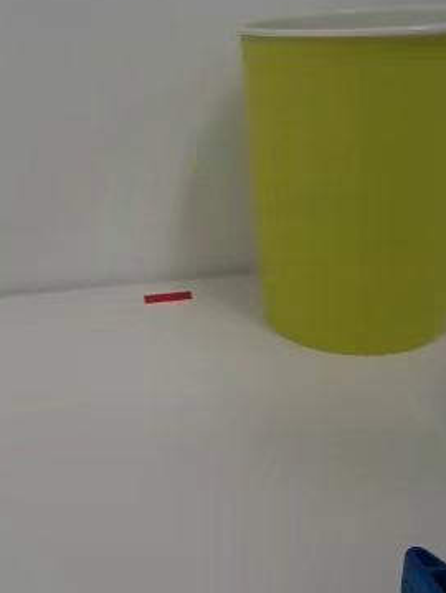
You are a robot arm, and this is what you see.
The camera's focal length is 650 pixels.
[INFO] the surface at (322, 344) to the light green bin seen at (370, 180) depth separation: 0.073 m.
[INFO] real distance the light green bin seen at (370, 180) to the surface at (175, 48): 0.232 m.
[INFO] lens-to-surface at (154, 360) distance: 0.521 m.
